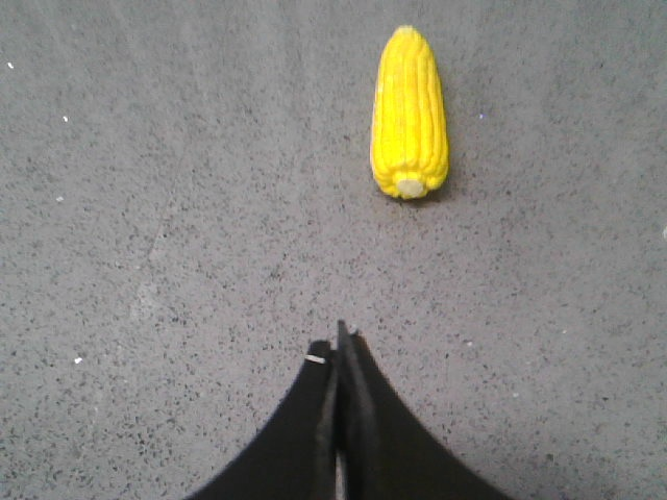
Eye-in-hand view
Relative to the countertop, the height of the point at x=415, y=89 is 0.043 m.
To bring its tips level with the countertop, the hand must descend 0.155 m.
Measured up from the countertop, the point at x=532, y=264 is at 0.000 m.
